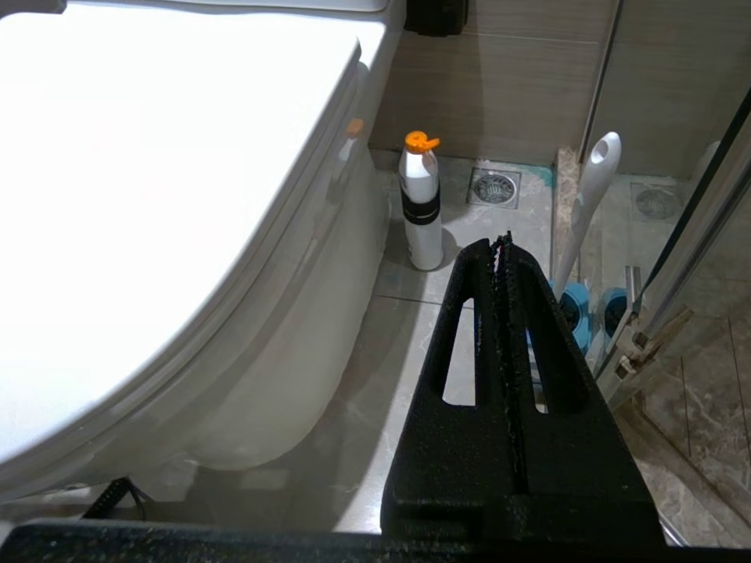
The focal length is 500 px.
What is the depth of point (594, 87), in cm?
82.9
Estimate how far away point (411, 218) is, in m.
0.767
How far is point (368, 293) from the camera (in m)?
0.833
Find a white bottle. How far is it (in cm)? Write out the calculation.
Location: (419, 163)
Endpoints: (402, 201), (439, 200)
Apparent size = sqrt((439 - 402)^2 + (201 - 200)^2) = 37 px
Actual size ≈ 5.5 cm
Distance from the camera = focal length * actual size / apparent size = 500 * 5.5 / 37 = 74.3 cm
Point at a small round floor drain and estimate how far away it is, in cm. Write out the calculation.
Location: (492, 186)
Endpoints: (472, 188), (515, 188)
Apparent size = 515 - 472 = 43 px
Actual size ≈ 8.2 cm
Distance from the camera = focal length * actual size / apparent size = 500 * 8.2 / 43 = 95.3 cm
